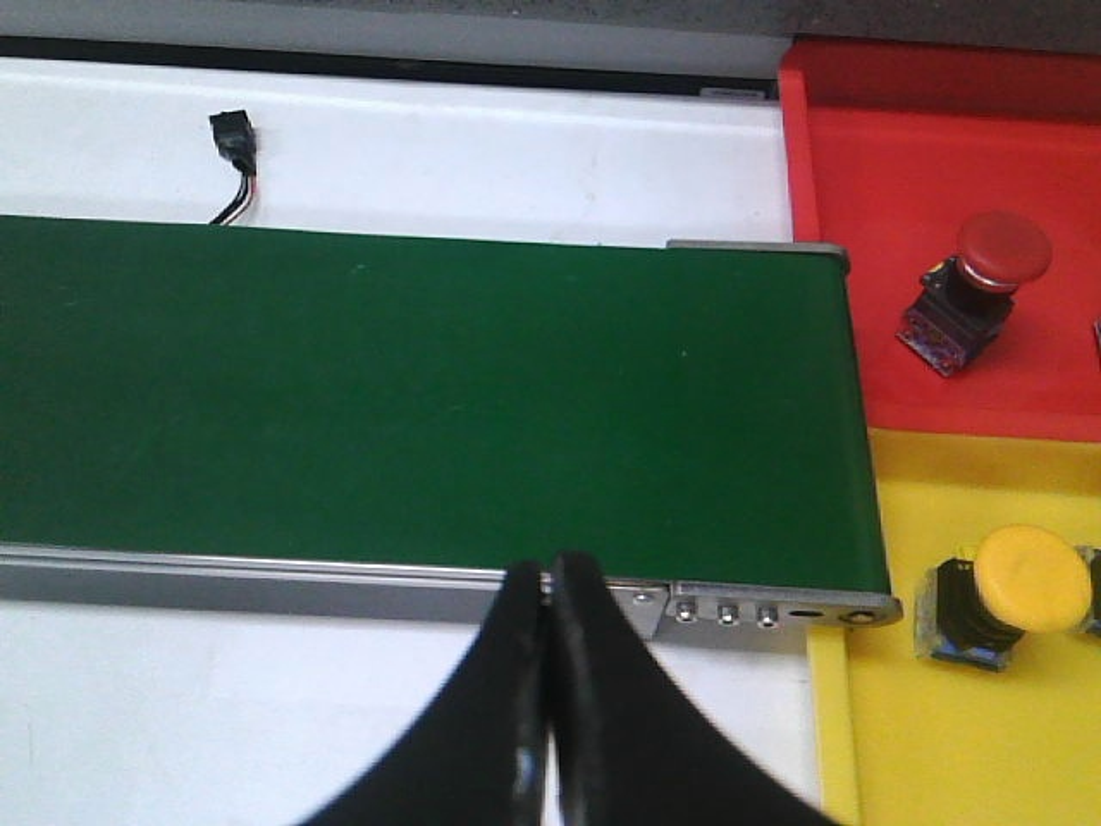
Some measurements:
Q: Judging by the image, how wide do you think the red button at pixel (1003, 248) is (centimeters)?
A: It measures about 3.7 centimeters.
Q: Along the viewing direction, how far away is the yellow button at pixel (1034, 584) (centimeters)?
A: Roughly 28.4 centimeters from the viewpoint.
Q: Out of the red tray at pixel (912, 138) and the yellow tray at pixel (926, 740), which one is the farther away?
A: The red tray is deeper.
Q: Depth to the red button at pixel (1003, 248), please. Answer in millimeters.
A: 354 millimeters, roughly.
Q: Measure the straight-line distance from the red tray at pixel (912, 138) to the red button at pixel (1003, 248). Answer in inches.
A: Roughly 6.4 inches in a straight line.
